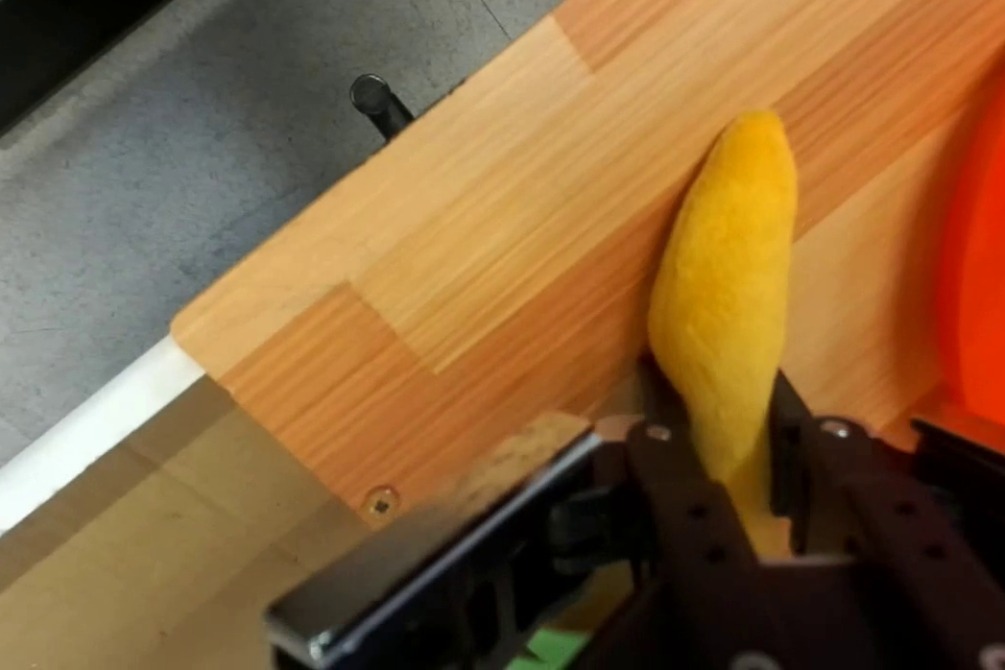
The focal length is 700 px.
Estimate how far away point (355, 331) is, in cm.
16.7
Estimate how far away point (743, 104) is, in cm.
17.0
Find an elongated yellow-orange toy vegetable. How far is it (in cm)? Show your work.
Pixel: (716, 323)
Opposite edges: (648, 329), (784, 334)
Apparent size = sqrt((784 - 648)^2 + (334 - 329)^2) = 136 px
Actual size: about 3.1 cm
Distance from the camera = focal length * actual size / apparent size = 700 * 3.1 / 136 = 16.0 cm
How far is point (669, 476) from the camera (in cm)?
11.3
